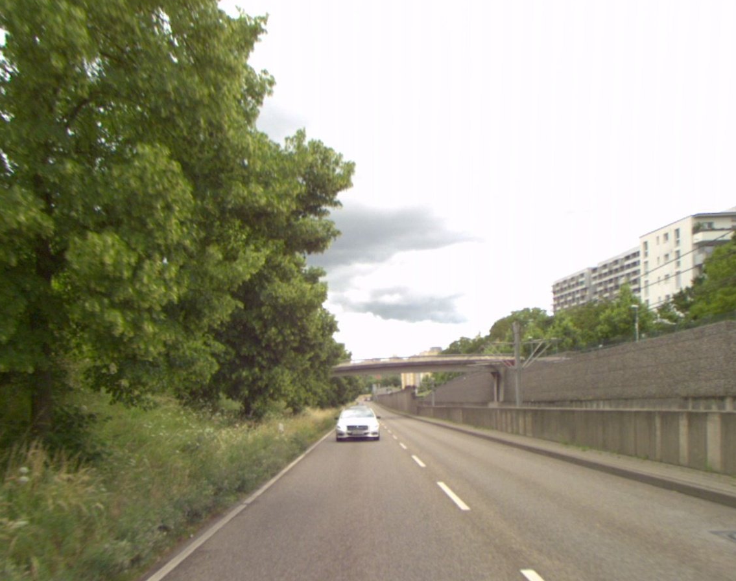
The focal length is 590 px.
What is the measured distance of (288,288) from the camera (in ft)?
69.2

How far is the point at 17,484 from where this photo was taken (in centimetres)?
630

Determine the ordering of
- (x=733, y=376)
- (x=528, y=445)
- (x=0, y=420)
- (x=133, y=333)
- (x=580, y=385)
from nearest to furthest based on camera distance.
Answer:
(x=133, y=333)
(x=0, y=420)
(x=528, y=445)
(x=733, y=376)
(x=580, y=385)

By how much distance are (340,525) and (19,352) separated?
4647mm

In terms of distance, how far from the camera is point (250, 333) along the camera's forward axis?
21968 mm

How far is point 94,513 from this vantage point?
5.60 metres

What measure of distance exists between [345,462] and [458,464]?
3.25m

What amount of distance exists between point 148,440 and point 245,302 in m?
10.0

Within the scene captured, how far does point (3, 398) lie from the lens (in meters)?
10.5

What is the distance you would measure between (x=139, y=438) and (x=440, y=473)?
6.85m

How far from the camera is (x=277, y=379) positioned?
21.2 meters

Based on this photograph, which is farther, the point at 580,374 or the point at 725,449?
the point at 580,374

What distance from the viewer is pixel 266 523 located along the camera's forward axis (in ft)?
26.3

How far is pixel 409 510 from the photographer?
8.74m

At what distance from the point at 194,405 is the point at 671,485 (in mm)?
16247

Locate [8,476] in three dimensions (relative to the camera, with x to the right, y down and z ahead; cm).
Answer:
(-474, 242, 738)

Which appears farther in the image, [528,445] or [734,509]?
[528,445]

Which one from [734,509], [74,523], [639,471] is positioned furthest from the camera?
[639,471]

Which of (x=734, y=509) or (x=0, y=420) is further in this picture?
(x=0, y=420)

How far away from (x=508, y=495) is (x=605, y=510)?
76.6 inches

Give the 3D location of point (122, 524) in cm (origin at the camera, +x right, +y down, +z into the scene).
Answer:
(-270, 255, 607)

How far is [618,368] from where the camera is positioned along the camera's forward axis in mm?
35831

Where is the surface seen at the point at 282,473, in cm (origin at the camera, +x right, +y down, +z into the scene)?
(-196, 413, 1287)
